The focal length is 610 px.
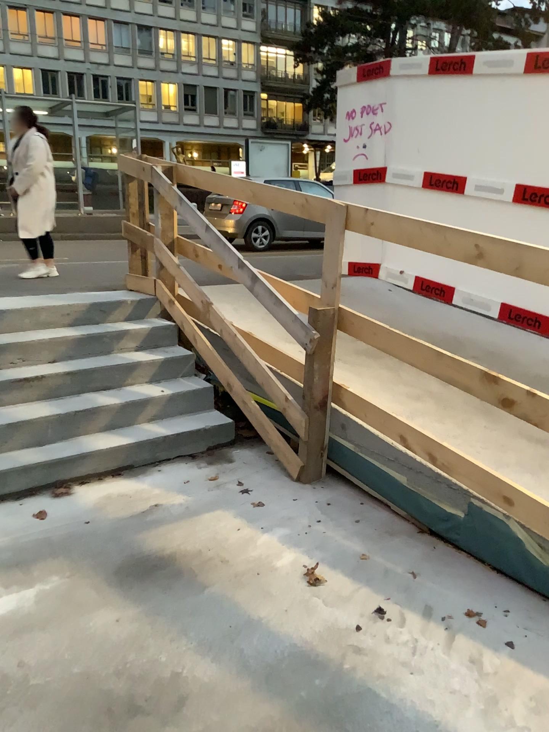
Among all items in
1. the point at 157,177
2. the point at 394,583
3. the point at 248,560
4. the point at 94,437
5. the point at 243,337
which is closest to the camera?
the point at 394,583

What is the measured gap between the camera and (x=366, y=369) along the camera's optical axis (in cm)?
395

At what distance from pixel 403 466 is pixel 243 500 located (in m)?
0.86

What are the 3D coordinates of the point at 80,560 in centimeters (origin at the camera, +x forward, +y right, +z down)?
(266, -85, 89)

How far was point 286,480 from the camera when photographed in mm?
3414

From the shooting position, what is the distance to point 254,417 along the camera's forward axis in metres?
3.69

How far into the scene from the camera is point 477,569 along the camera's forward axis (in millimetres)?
2561

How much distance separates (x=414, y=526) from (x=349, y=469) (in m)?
0.52

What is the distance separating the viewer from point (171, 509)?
3.12 meters

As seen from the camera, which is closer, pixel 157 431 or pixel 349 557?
pixel 349 557

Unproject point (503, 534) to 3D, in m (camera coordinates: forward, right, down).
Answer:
(2.48, 0.94, 0.72)

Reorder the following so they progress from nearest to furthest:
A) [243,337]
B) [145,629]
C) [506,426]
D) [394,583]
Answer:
[145,629]
[394,583]
[506,426]
[243,337]

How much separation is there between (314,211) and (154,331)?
178 cm

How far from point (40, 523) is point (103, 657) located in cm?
106

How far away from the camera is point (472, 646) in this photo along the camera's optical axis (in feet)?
6.95

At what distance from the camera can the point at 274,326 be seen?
14.7 feet

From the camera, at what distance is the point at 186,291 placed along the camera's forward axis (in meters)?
4.28

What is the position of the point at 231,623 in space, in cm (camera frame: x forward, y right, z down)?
(226, -16, 99)

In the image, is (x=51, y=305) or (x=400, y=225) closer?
(x=400, y=225)

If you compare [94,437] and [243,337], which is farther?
[243,337]

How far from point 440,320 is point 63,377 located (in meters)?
2.97

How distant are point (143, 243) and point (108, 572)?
2734 mm

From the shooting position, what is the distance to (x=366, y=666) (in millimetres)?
2041
